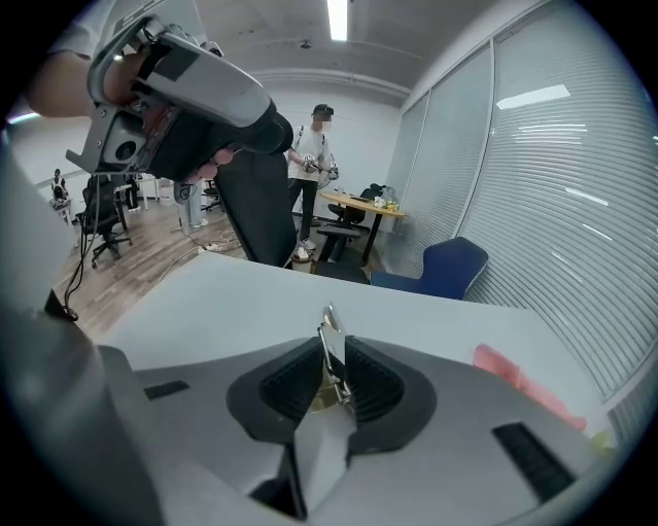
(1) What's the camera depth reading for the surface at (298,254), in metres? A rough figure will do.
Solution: From where the picture was taken, the surface at (298,254) is about 0.62 metres away.
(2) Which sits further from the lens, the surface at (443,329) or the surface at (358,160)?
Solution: Seen from the camera, of the surface at (358,160) and the surface at (443,329) the further one is the surface at (358,160).
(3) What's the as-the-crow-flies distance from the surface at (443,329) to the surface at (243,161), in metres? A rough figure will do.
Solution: The actual distance between the surface at (443,329) and the surface at (243,161) is close to 0.54 metres.
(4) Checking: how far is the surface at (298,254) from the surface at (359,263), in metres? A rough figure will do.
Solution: Between the surface at (298,254) and the surface at (359,263), the distance is 1.40 metres.
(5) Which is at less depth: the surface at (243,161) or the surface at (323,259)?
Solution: Of the surface at (243,161) and the surface at (323,259), nearest the camera position is the surface at (243,161).
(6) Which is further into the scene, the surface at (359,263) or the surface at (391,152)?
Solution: In this photo, of the surface at (359,263) and the surface at (391,152), the more distant one is the surface at (391,152).
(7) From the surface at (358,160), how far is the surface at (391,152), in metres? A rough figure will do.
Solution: Straight-line distance, the surface at (358,160) to the surface at (391,152): 0.62 metres.
